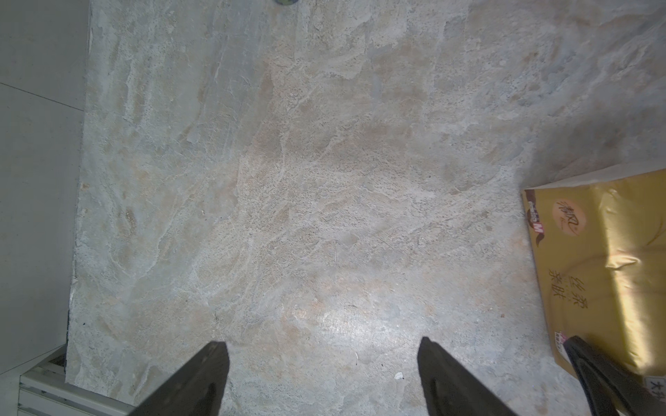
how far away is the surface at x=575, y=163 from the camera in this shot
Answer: 20.4 cm.
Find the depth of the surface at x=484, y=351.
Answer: 22.6 cm.
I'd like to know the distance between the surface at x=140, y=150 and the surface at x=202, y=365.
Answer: 27.7 cm.
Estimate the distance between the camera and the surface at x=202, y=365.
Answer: 7.6 cm.
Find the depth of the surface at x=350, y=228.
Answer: 23.6 cm.
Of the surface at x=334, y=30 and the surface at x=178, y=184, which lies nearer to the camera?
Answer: The surface at x=334, y=30.
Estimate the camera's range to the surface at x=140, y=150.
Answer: 26.3 cm.
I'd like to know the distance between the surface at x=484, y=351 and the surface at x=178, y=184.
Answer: 35.5 cm.
